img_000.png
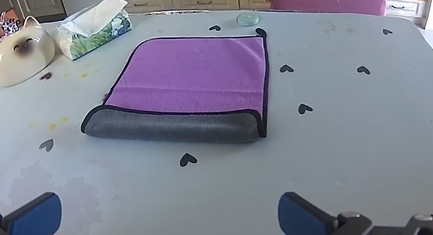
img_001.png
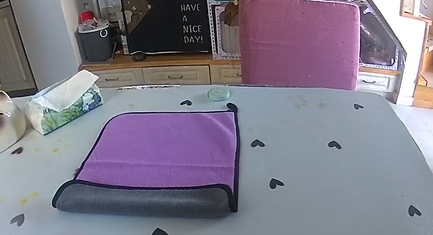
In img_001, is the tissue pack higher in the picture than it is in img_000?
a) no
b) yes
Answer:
a) no
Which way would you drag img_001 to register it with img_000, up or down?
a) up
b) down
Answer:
a) up
